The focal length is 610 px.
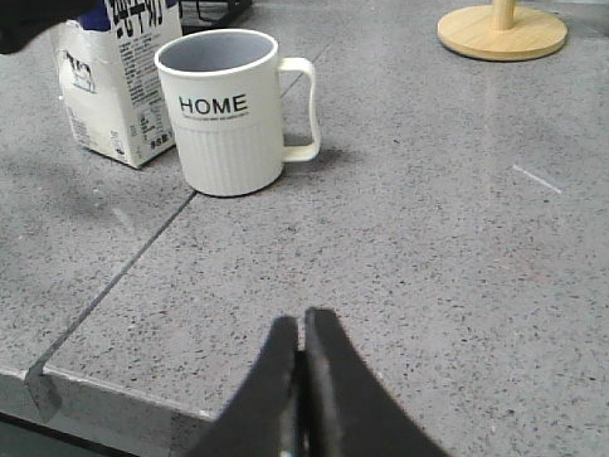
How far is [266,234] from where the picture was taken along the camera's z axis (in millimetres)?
396

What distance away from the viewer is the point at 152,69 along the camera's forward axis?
1.480 feet

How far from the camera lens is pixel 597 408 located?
275 millimetres

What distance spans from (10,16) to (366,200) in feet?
0.781

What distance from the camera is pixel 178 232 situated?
1.335ft

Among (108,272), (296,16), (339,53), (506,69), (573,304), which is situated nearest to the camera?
(573,304)

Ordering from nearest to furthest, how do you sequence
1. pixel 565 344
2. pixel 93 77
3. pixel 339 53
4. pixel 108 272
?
pixel 565 344, pixel 108 272, pixel 93 77, pixel 339 53

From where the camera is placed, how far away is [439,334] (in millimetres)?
316

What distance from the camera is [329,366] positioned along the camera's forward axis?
0.093 m

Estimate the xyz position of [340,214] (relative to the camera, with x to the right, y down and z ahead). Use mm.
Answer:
(24, -9, 407)

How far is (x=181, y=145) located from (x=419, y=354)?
0.701 ft

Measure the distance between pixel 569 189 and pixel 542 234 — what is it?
0.181 ft

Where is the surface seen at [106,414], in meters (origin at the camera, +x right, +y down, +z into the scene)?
(-0.100, 0.093, 0.319)

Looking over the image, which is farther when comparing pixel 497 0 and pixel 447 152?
pixel 497 0

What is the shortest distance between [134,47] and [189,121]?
84 mm

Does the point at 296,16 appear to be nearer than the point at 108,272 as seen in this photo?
No

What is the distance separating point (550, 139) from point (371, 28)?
0.302 meters

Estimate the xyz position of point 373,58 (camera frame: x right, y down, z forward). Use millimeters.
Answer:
(70, -173, 620)

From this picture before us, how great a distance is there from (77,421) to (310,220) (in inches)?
6.95

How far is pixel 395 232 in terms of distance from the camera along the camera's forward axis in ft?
1.265

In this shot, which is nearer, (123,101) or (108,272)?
(108,272)

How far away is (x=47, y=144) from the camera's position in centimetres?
52.8

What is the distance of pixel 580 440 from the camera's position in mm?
263
